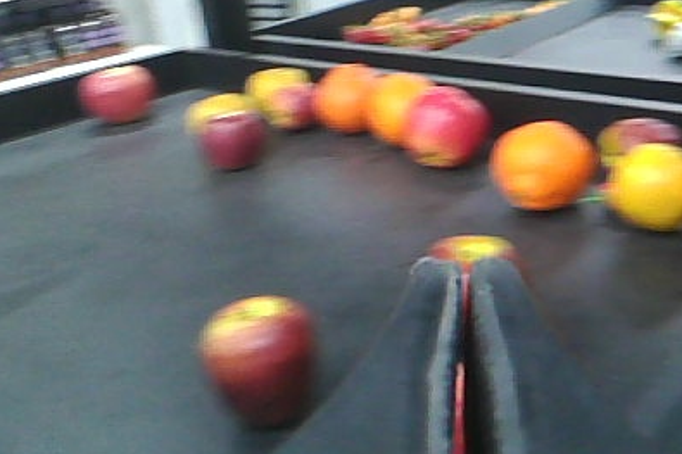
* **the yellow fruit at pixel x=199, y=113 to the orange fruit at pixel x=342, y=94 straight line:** 19.0 centimeters
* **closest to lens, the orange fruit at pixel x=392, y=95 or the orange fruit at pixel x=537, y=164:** the orange fruit at pixel x=537, y=164
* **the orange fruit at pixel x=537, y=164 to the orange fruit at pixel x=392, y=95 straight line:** 29.7 centimeters
